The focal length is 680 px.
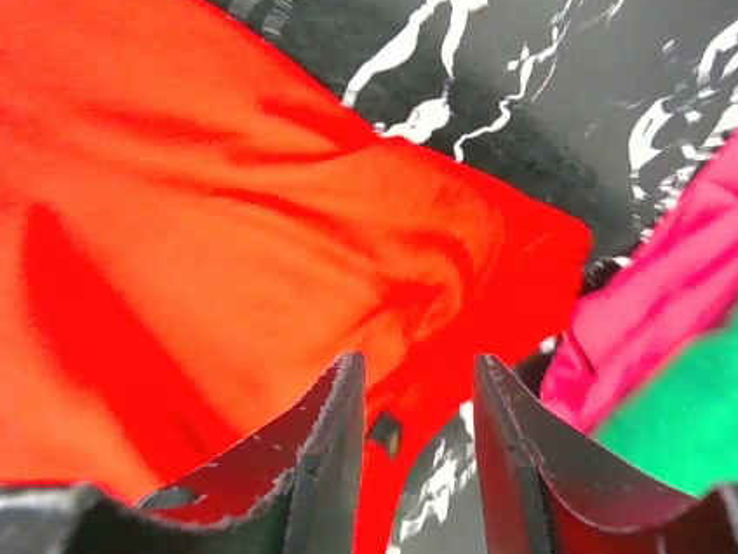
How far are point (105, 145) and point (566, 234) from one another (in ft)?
0.58

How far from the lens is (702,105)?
0.26 metres

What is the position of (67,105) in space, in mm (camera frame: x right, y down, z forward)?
(-112, -64, 261)

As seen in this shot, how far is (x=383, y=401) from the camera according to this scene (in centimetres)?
27.4

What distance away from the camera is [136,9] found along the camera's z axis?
256mm

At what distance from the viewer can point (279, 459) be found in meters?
0.09

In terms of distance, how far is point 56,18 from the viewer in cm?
25.8

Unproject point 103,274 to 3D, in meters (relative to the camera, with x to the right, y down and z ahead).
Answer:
(-0.101, -0.001, 0.269)

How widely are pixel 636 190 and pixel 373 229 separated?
0.11 meters

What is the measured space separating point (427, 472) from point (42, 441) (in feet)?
0.50

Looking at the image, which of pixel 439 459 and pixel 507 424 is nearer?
pixel 507 424

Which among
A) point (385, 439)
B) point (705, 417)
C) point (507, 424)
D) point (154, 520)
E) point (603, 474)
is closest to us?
point (154, 520)

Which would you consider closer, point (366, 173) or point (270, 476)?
point (270, 476)

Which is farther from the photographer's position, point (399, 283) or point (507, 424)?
point (399, 283)

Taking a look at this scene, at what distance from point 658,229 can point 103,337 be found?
0.733ft

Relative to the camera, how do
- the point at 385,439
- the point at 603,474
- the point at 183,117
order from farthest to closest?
the point at 385,439 → the point at 183,117 → the point at 603,474

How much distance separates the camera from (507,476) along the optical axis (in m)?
0.09

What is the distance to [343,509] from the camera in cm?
11.1

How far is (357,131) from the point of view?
9.96 inches

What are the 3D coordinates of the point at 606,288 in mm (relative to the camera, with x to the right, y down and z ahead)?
(95, 5, 265)

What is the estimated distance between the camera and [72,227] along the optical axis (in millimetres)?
267

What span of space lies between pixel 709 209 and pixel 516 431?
200mm

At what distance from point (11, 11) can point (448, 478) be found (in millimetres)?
247
